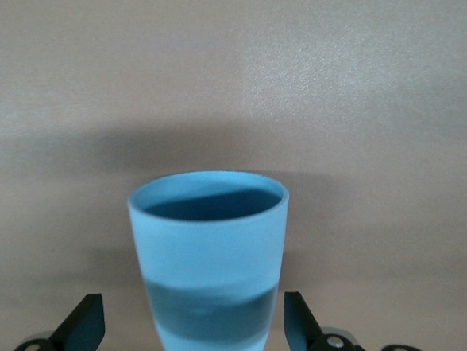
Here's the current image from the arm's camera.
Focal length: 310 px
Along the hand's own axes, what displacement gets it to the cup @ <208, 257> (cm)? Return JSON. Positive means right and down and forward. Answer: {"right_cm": 0.8, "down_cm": -3.3, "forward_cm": -2.7}
